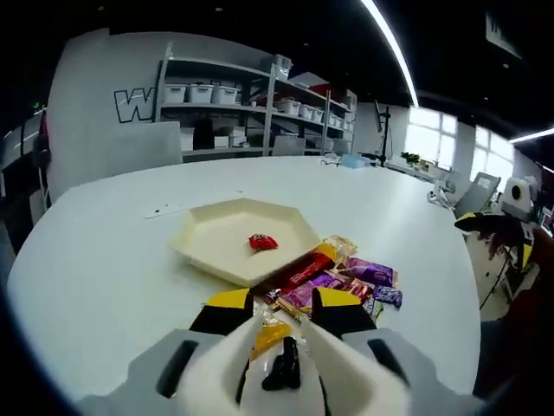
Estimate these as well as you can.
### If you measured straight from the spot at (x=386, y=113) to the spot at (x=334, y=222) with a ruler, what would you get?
199 cm

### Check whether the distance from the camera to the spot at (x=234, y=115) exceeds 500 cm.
no

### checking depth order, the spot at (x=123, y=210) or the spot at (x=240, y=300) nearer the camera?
the spot at (x=240, y=300)

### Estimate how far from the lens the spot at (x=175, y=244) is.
19 cm

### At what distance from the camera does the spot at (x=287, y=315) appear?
16 cm

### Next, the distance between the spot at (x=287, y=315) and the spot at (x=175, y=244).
15 cm

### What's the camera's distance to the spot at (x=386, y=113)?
162 cm

